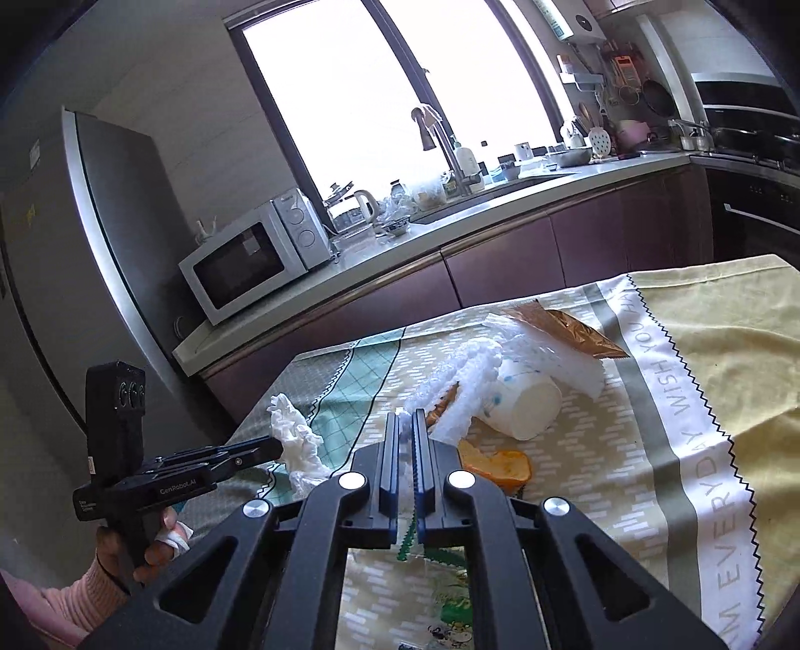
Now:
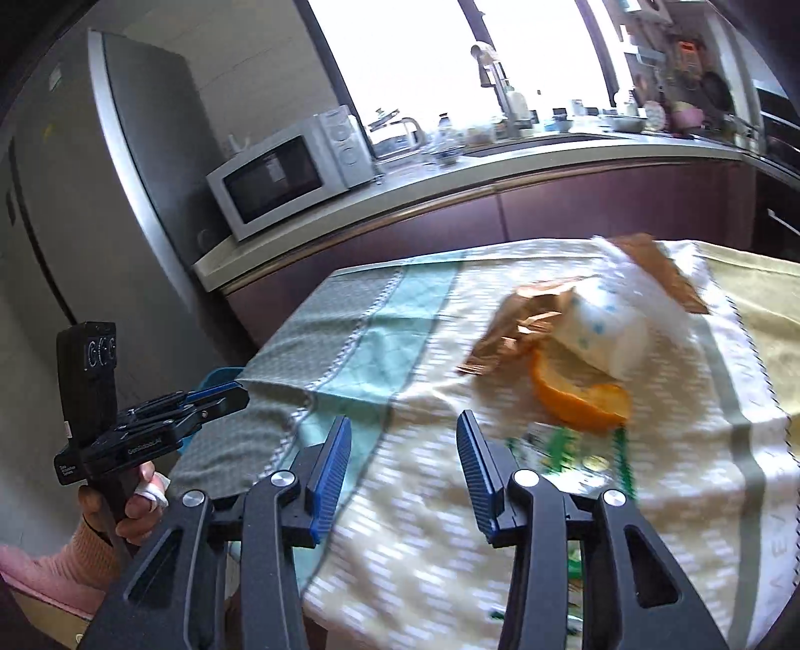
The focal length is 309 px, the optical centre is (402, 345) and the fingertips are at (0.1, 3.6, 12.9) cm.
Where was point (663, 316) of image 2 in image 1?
[571, 373]
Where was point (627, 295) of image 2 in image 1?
[528, 362]
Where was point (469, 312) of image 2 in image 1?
[401, 391]
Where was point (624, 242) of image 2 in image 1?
[519, 313]
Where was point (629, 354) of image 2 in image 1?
[533, 417]
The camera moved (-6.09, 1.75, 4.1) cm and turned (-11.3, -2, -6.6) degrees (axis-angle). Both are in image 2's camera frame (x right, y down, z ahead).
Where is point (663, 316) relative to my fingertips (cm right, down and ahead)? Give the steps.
Same point in image 1: (571, 373)
Lens distortion: too large to triangulate
Depth by eye ≈ 17.1 cm
Right of the camera ≈ 19.8 cm
Down from the camera ≈ -2.3 cm
Offset = (right, down, depth) − fingertips = (19.8, -2.3, 17.1) − (0.1, 3.6, 12.9) = (19.7, -5.9, 4.2) cm
Between the fingers? no
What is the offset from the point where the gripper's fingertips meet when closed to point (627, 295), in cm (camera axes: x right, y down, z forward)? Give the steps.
Same point in image 1: (528, 362)
Lens distortion: too large to triangulate
Depth by eye ≈ 18.0 cm
Right of the camera ≈ 16.5 cm
Down from the camera ≈ -3.7 cm
Offset = (right, down, depth) − fingertips = (16.5, -3.7, 18.0) − (0.1, 3.6, 12.9) = (16.4, -7.3, 5.1) cm
Between the fingers? no
